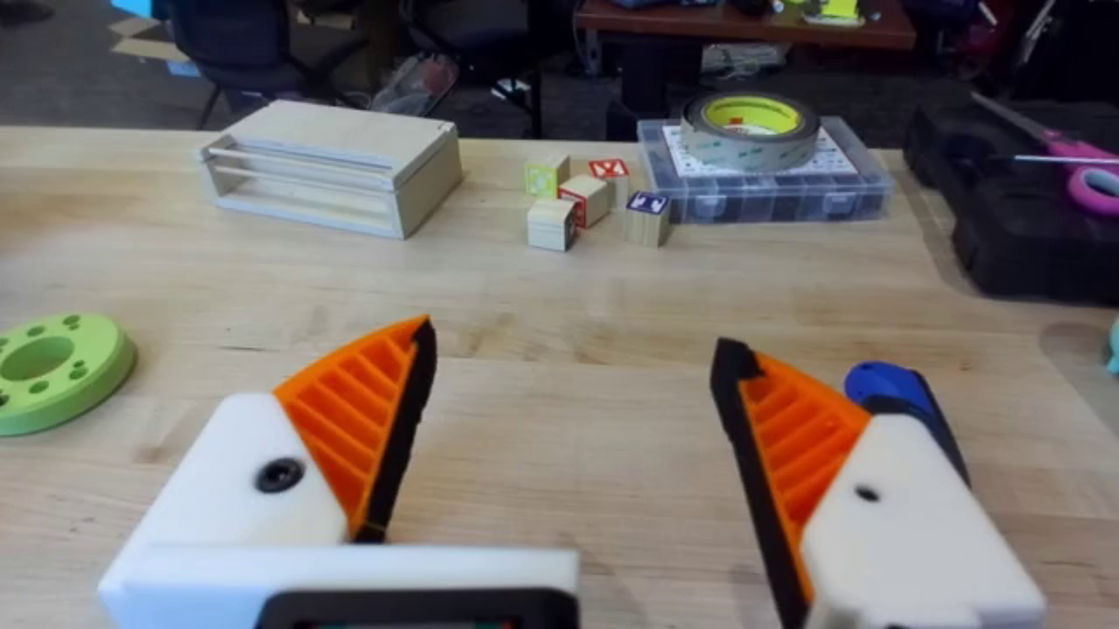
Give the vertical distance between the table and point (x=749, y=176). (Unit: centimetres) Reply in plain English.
It's 3.4 cm up.

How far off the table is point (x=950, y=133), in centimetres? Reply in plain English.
It's 5.5 cm up.

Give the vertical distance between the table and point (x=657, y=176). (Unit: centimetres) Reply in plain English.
Its height is 3.2 cm.

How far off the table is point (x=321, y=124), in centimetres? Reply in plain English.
It's 5.2 cm up.

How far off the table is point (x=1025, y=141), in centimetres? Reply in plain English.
It's 6.6 cm up.

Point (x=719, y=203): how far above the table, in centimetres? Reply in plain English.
It's 2.2 cm up.

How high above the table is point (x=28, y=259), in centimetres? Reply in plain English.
Its height is 0.0 cm.

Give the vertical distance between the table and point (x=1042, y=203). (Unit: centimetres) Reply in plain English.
It's 6.3 cm up.

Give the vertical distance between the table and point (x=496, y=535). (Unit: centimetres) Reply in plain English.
Its height is 0.0 cm.

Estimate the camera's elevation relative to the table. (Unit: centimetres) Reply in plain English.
It's 28.7 cm up.

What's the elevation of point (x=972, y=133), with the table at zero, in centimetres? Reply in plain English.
Its height is 5.8 cm.

